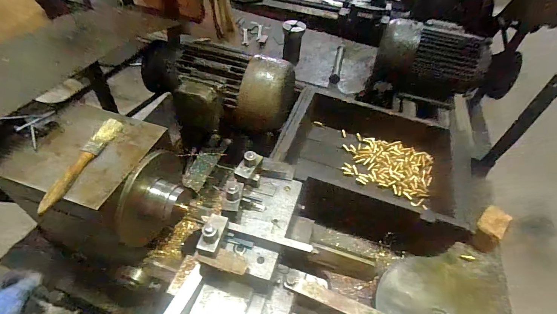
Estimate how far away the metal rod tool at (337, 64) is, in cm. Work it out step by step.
Edge pixels: (343, 45), (333, 84)
True size across the line of sight ≈ 12.1 cm
Apparent size = √((343 - 333)² + (84 - 45)²) = 40 px
Focal length ≈ 300 px
Depth = focal length × true size / apparent size = 300 × 12.1 / 40 = 90.8 cm
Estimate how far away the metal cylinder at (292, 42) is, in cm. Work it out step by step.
Edge pixels: (296, 20), (287, 61)
True size across the line of sight ≈ 12.5 cm
Apparent size = √((296 - 287)² + (61 - 20)²) = 42 px
Depth = focal length × true size / apparent size = 300 × 12.5 / 42 = 89.3 cm
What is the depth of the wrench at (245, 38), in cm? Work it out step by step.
Edge pixels: (245, 28), (245, 46)
True size across the line of sight ≈ 6.1 cm
Apparent size = 46 - 28 = 18 px
Depth = focal length × true size / apparent size = 300 × 6.1 / 18 = 101.7 cm
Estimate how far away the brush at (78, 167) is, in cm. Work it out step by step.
Edge pixels: (117, 120), (37, 215)
True size across the line of sight ≈ 16.0 cm
Apparent size = √((117 - 37)² + (215 - 120)²) = 124 px
Depth = focal length × true size / apparent size = 300 × 16.0 / 124 = 38.7 cm
